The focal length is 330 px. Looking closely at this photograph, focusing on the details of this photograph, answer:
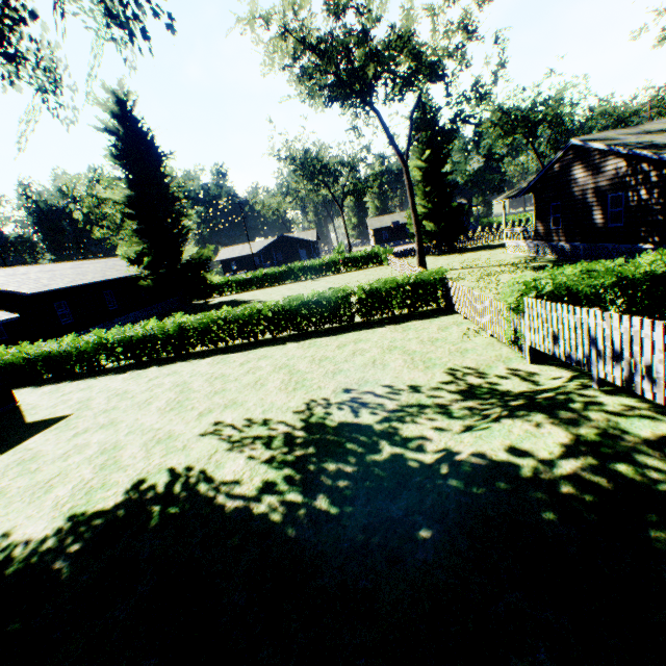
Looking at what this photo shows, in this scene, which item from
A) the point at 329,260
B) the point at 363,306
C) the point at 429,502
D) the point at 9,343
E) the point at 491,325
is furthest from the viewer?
the point at 329,260

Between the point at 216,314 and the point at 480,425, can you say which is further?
the point at 216,314

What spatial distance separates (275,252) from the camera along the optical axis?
227 ft

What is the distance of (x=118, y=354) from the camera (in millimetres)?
16656

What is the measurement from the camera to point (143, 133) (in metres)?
29.5

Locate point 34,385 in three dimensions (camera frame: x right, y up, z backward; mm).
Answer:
(-14996, -2643, -16750)

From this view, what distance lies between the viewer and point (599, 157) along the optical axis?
675 inches

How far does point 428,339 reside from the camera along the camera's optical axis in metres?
12.0

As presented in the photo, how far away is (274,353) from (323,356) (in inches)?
104

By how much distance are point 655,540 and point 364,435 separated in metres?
4.55

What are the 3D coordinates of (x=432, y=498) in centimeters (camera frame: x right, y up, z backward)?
(142, -237, -475)

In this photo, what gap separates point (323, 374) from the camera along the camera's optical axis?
35.6 ft

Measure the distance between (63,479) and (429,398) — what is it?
29.0 ft

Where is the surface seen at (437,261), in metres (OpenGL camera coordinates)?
(10.30, 7.02, -32.78)

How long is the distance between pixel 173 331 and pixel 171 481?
10771 millimetres

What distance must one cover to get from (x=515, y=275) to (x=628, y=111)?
79.4 metres

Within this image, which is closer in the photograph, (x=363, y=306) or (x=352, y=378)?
(x=352, y=378)

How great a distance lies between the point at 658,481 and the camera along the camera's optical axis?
4086 millimetres

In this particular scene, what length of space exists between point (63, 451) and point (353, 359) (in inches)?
346

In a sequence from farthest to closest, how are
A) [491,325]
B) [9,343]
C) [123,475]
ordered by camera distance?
[9,343]
[491,325]
[123,475]

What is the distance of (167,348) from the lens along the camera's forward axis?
54.9ft

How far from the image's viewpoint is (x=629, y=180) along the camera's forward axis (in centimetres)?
1567
